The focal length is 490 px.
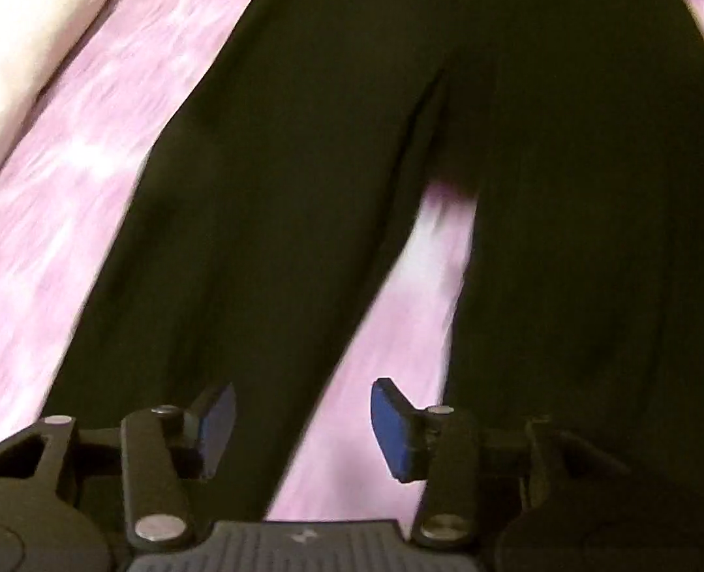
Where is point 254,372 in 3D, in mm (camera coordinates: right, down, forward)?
(-63, 56, 312)

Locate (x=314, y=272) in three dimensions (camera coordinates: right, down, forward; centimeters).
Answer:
(-2.4, -0.9, 32.4)

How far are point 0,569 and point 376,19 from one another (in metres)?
0.449

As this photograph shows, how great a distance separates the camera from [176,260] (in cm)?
35.1

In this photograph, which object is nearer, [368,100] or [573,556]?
[573,556]

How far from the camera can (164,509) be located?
0.214 feet

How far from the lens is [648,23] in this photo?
33.2 centimetres

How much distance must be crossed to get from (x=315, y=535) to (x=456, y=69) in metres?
0.371

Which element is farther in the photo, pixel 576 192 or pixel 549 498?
pixel 576 192

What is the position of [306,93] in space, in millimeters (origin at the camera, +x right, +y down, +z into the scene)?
(-35, -157, 379)

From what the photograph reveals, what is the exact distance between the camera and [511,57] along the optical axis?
35.0cm

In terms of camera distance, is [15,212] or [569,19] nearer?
[569,19]

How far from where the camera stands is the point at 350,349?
306mm

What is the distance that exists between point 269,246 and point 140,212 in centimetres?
12.0

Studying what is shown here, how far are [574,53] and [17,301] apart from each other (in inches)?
21.79

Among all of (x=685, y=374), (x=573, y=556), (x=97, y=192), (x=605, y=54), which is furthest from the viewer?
(x=97, y=192)

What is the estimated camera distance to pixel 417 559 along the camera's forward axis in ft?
0.189

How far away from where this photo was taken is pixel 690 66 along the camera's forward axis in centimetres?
31.0

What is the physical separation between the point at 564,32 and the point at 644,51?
2.84 inches

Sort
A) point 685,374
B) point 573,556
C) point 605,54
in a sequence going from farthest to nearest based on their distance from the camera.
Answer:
point 605,54 > point 685,374 > point 573,556

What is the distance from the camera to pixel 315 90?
37.8cm

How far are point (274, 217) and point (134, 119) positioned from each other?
0.228 m

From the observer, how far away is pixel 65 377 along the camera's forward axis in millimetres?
343
